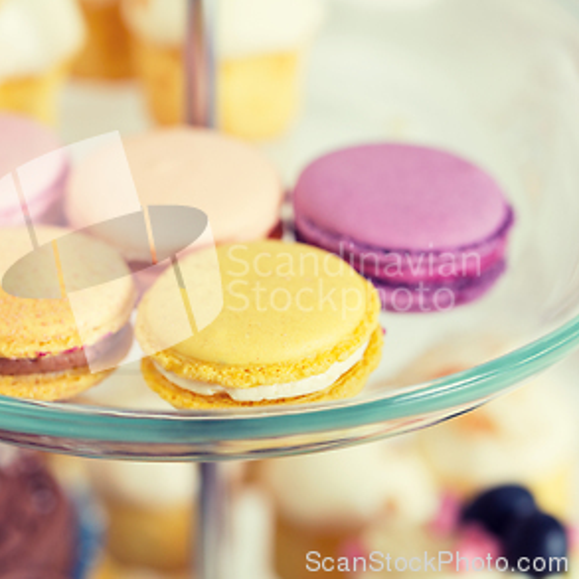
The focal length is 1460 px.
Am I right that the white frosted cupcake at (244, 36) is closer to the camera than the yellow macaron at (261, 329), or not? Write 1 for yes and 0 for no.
0

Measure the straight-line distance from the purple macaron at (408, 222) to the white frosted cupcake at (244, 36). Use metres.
0.093 m

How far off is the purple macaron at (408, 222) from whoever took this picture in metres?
0.274 m

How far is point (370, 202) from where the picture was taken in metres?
0.278 m

